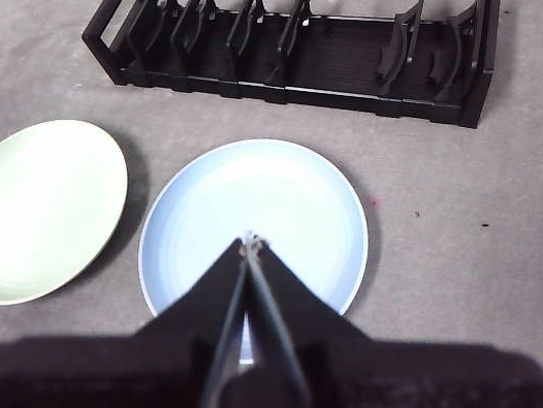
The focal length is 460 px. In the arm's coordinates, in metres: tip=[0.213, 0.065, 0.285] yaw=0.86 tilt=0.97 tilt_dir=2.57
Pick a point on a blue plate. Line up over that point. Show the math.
Blue plate: at (253, 222)
Spot straight below the gripper: (321, 401)
Offset right in the image ≈ -0.052 m
Offset up in the image ≈ 0.148 m
Image right, in the arm's axes = (cos(yaw), sin(yaw)) = (cos(0.86), sin(0.86)) = (0.652, 0.758)
Image up, in the arm's axes = (-sin(yaw), cos(yaw)) = (-0.758, 0.652)
Move = offset right × image right + offset up × image up = -0.052 × (0.652, 0.758) + 0.148 × (-0.758, 0.652) = (-0.146, 0.057) m
Target = tip + move = (0.213, 0.065) + (-0.146, 0.057) = (0.067, 0.122) m
Distance to move = √((-0.146)² + 0.057²) = 0.157 m
Already lined up (within 0.02 m)? 0.157 ≥ 0.02, so no
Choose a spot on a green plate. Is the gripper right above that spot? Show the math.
Green plate: at (33, 209)
Spot straight below the gripper: (321, 401)
Offset right in the image ≈ -0.290 m
Offset up in the image ≈ 0.185 m
Image right, in the arm's axes = (cos(yaw), sin(yaw)) = (cos(0.86), sin(0.86)) = (0.652, 0.758)
Image up, in the arm's axes = (-sin(yaw), cos(yaw)) = (-0.758, 0.652)
Move = offset right × image right + offset up × image up = -0.290 × (0.652, 0.758) + 0.185 × (-0.758, 0.652) = (-0.329, -0.099) m
Target = tip + move = (0.213, 0.065) + (-0.329, -0.099) = (-0.116, -0.034) m
Distance to move = √((-0.329)² + (-0.099)²) = 0.344 m
Lined up (within 0.02 m)? 0.344 ≥ 0.02, so no
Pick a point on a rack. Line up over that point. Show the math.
Rack: at (296, 46)
Spot straight below the gripper: (321, 401)
Offset right in the image ≈ -0.001 m
Offset up in the image ≈ 0.352 m
Image right, in the arm's axes = (cos(yaw), sin(yaw)) = (cos(0.86), sin(0.86)) = (0.652, 0.758)
Image up, in the arm's axes = (-sin(yaw), cos(yaw)) = (-0.758, 0.652)
Move = offset right × image right + offset up × image up = -0.001 × (0.652, 0.758) + 0.352 × (-0.758, 0.652) = (-0.267, 0.229) m
Target = tip + move = (0.213, 0.065) + (-0.267, 0.229) = (-0.054, 0.294) m
Distance to move = √((-0.267)² + 0.229²) = 0.352 m
Already lined up (within 0.02 m)? 0.352 ≥ 0.02, so no
